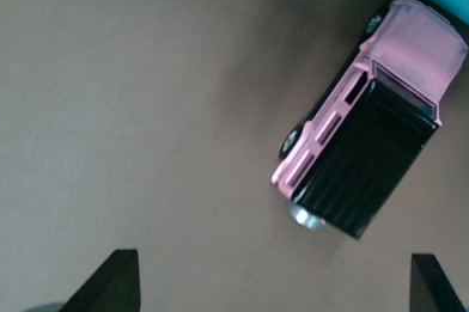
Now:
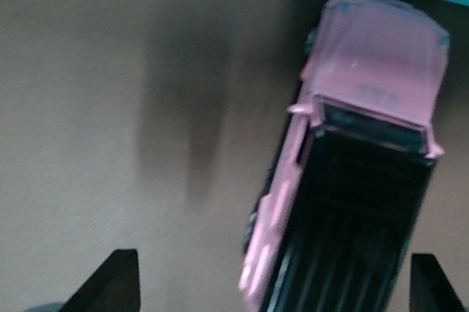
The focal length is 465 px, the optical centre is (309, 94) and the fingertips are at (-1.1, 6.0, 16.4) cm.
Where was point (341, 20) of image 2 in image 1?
[403, 16]
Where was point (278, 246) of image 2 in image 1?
[319, 152]
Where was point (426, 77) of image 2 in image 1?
[445, 72]
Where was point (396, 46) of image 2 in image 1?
[433, 44]
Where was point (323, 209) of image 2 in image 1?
[359, 134]
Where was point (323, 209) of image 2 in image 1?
[359, 133]
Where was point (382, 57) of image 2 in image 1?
[422, 50]
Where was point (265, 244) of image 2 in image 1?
[306, 149]
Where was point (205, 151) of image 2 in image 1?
[273, 81]
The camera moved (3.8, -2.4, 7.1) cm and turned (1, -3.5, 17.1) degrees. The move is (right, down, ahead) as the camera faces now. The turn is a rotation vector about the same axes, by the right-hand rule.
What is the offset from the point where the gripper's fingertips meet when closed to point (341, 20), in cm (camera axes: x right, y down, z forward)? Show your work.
Match in image 1: (403, 16)
Lens distortion: small
Without the rotation = (403, 16) rotated by (-1, 3.5, -17.1) degrees = (406, -5)
Disparity in x = 406 − 341 = 65 px
Pixels from centre = 406 − 309 = 97 px
Depth = (focal length × move right − pixels from centre × move ahead) ÷ disparity = (465 × 3.8 − 97 × 7.1) ÷ 65 = (1767 − 688.7) ÷ 65 = 1078.3 ÷ 65 = 16.6 cm
Right of the camera = (x − centre x) × depth ÷ focal length = (341 − 309) × 16.6 ÷ 465 = 1.1 cm
Down from the camera = (y − centre y) × depth ÷ focal length = (20 − 94) × 16.6 ÷ 465 = -2.6 cm
Offset = (right, down, depth) − fingertips = (1.1, -2.6, 16.6) − (-1.1, 6.0, 16.4) = (2.2, -8.6, 0.2) cm
Between the fingers? no
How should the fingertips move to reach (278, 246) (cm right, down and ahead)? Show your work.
Match in image 1: (319, 152)
Lens distortion: small
Without the rotation = (319, 152) rotated by (-1, 3.5, -17.1) degrees = (365, 151)
Disparity in y = 151 − 246 = -95 px
Pixels from centre = 151 − 94 = 57 px
Depth = (focal length × move down − pixels from centre × move ahead) ÷ disparity = (465 × (-2.4) − 57 × 7.1) ÷ (-95) = (-1116 − 404.7) ÷ (-95) = -1520.7 ÷ (-95) = 16.0 cm
Right of the camera = (x − centre x) × depth ÷ focal length = (278 − 309) × 16.0 ÷ 465 = -1.1 cm
Down from the camera = (y − centre y) × depth ÷ focal length = (246 − 94) × 16.0 ÷ 465 = 5.2 cm
Offset = (right, down, depth) − fingertips = (-1.1, 5.2, 16.0) − (-1.1, 6.0, 16.4) = (0.0, -0.8, -0.4) cm
Between the fingers? yes
